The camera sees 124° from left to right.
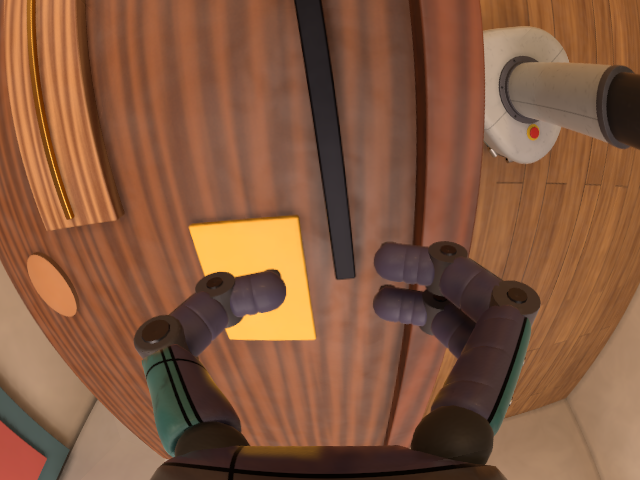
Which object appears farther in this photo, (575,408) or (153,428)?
(575,408)

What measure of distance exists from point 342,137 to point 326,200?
0.044 metres

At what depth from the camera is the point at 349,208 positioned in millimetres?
197

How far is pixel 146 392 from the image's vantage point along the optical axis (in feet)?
1.234

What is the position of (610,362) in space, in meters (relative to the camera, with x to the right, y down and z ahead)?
(2.336, 0.985, 1.391)

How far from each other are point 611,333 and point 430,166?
2.687 meters

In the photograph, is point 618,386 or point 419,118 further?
point 618,386

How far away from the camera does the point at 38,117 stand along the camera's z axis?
15.5 cm

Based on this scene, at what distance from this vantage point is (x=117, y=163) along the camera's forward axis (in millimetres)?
198

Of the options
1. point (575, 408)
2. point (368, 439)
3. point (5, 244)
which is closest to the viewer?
point (5, 244)

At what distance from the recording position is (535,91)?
0.463m

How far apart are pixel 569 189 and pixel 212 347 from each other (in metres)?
1.411

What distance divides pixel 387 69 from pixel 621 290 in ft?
7.529

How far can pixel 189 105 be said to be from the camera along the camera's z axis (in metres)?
0.177

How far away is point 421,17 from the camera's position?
0.126 meters

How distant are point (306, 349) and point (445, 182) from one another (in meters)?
0.211

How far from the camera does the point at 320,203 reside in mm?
211

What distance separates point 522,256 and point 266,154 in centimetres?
133.7

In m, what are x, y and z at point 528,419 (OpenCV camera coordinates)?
(1.881, 1.620, 1.840)

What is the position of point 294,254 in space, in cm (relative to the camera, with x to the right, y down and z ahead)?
(-2.0, 1.1, 22.6)

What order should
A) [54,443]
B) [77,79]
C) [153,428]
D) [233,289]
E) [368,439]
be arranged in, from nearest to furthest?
[233,289], [77,79], [368,439], [153,428], [54,443]

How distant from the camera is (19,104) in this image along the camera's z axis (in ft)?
0.496
